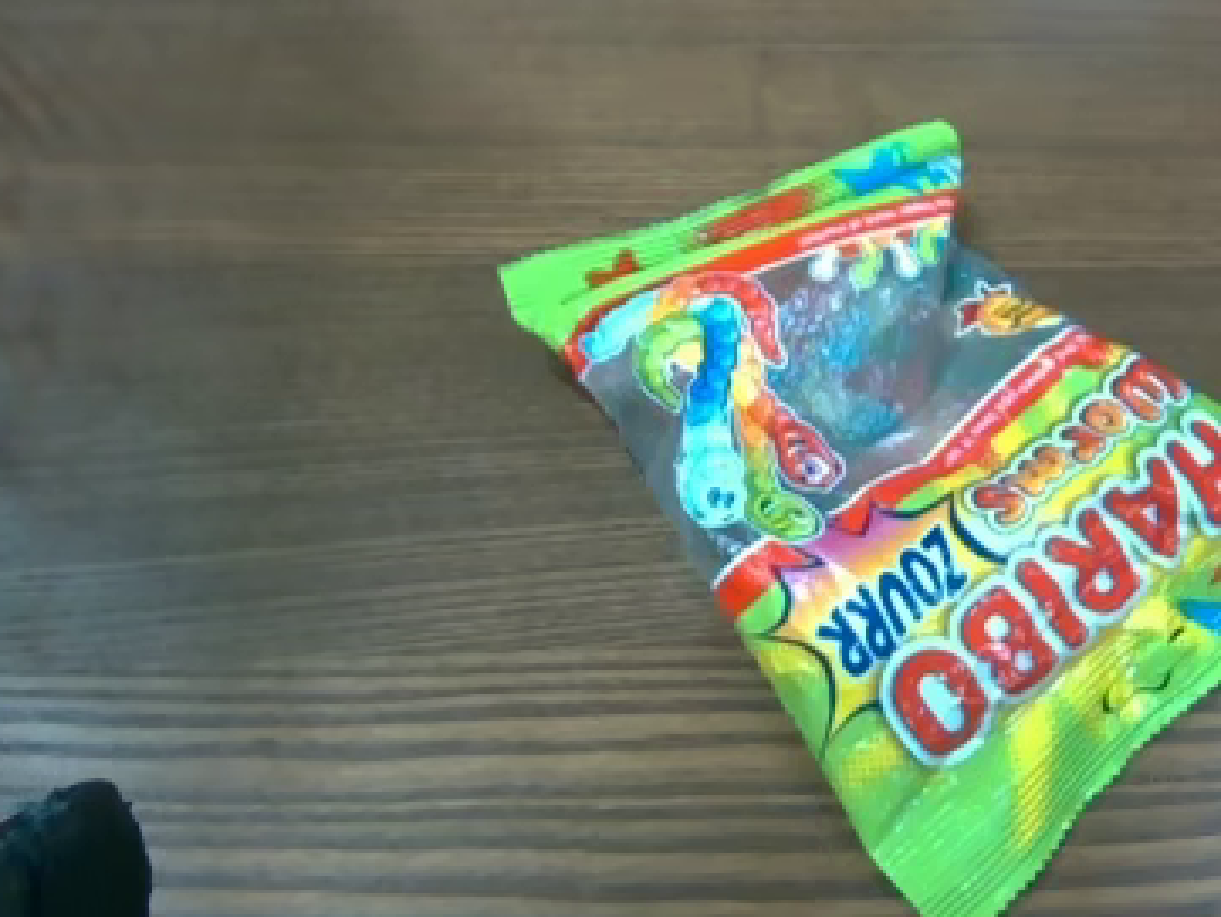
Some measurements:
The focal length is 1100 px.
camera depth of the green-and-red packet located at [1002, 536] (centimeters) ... 24.1
